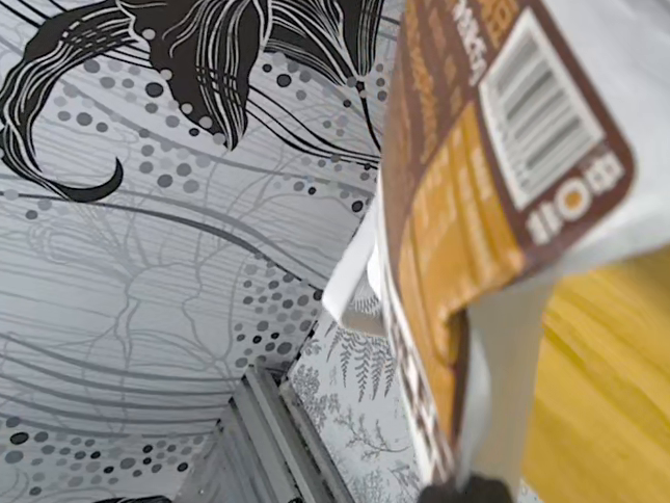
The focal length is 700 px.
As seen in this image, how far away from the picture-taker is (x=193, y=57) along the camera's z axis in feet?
2.29

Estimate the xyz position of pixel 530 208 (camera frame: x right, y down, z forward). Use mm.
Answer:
(23, -5, 79)

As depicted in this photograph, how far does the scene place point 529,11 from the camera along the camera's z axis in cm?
8.5

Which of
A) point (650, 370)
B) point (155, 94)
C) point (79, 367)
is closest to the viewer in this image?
point (650, 370)

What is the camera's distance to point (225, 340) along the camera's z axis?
0.89 meters

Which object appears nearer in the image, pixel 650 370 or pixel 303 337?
pixel 650 370

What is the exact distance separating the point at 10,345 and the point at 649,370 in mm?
732

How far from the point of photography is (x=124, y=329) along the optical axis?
2.710ft

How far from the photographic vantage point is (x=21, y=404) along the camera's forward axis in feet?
2.69

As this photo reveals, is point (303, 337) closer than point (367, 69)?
No

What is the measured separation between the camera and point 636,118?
0.231ft

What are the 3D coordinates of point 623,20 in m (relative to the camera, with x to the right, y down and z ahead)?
(0.034, -0.025, 0.075)

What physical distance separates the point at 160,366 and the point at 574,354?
0.75 meters

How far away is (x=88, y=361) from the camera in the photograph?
2.714 feet

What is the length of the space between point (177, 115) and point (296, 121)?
0.416 feet

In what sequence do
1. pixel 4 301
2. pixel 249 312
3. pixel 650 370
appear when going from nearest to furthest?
pixel 650 370
pixel 4 301
pixel 249 312

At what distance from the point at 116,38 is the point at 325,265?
36.1 cm

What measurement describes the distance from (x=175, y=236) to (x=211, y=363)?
174 mm

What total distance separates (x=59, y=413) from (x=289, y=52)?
0.43 meters

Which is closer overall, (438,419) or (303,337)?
(438,419)

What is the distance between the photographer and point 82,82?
2.208 feet

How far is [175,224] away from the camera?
786mm

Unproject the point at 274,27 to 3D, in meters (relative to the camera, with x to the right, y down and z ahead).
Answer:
(-0.060, -0.217, 0.716)
